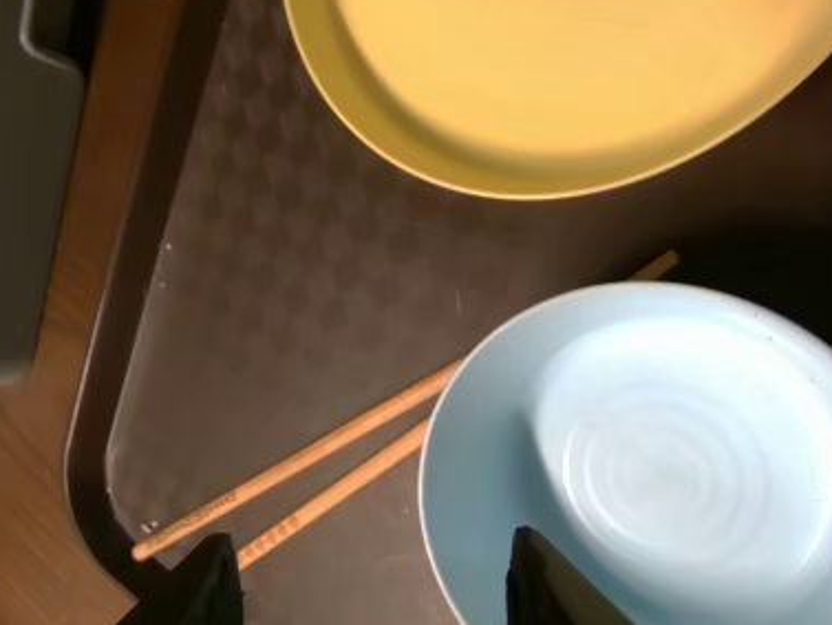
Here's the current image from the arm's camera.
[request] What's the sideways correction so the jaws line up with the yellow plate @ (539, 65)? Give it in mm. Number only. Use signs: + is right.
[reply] 55
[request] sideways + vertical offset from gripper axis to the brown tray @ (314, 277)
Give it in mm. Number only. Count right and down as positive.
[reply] (-19, 25)
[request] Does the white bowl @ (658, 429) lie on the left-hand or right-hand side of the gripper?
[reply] right
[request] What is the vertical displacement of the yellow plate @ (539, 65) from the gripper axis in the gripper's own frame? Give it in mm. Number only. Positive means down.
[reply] -54
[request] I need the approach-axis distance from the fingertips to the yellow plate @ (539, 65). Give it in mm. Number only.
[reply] 167
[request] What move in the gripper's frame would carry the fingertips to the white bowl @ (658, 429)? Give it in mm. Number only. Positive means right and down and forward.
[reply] (89, 45, 111)
